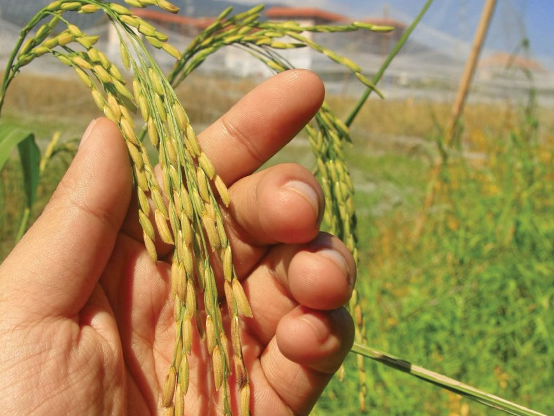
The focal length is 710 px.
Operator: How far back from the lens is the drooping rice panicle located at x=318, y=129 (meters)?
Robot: 0.193
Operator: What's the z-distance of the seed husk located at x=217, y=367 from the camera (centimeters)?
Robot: 14.3
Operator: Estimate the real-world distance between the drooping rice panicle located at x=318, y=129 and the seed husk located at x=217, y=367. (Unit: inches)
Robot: 3.1
